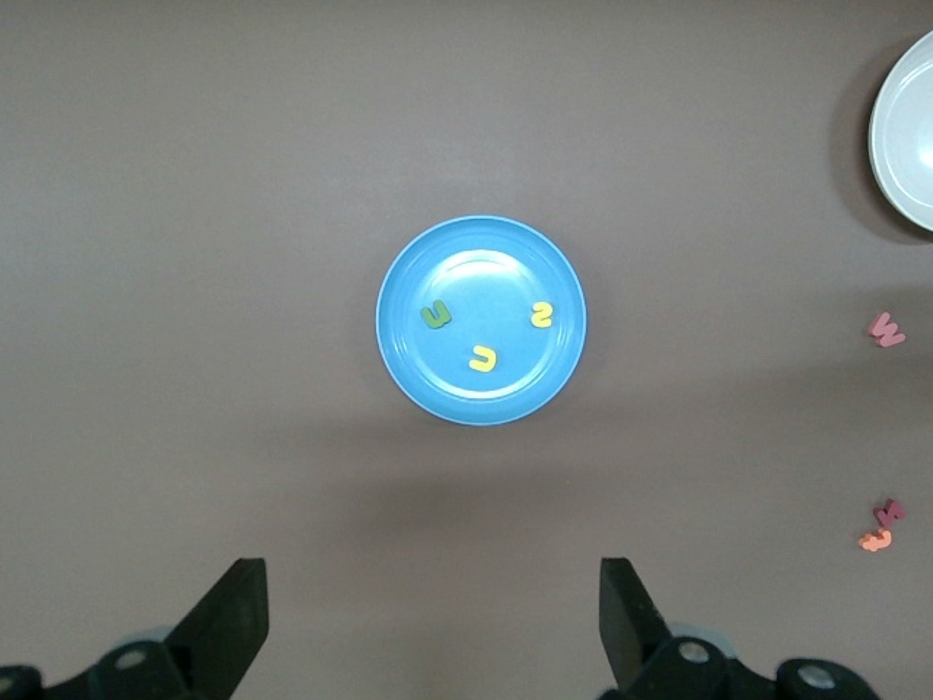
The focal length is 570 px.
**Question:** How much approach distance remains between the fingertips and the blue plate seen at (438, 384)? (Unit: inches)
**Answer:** roughly 15.3 inches

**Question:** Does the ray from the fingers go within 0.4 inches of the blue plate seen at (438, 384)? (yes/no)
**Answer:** no

